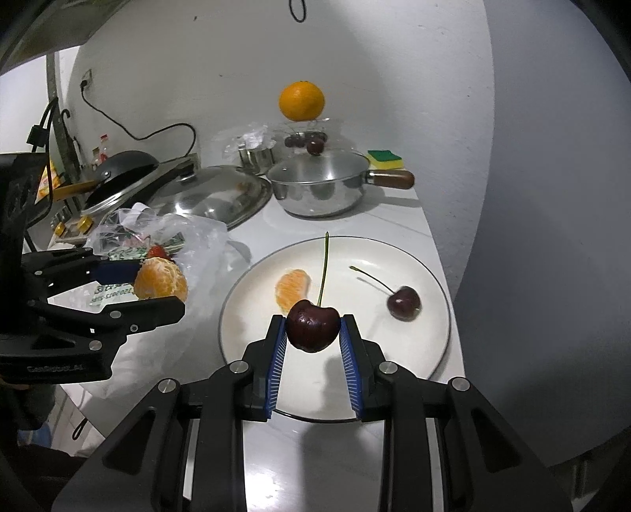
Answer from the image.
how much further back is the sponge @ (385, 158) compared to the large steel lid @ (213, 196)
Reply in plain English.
Something like 12.3cm.

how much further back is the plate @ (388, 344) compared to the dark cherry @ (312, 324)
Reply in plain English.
Something like 6.7cm.

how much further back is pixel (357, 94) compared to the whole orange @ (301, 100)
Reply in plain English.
Something like 9.6cm.

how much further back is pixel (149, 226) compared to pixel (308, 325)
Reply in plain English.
Something like 20.1cm.

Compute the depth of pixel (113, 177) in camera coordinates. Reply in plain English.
It's roughly 47.8cm from the lens.

